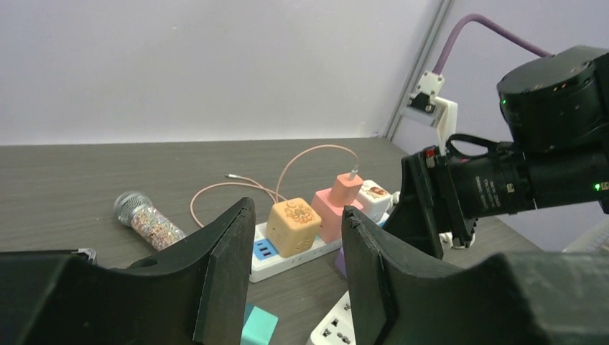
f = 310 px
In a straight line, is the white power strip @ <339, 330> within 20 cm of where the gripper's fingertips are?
No.
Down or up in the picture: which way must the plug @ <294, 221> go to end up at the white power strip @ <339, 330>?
Down.
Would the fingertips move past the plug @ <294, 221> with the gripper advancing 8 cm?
No.
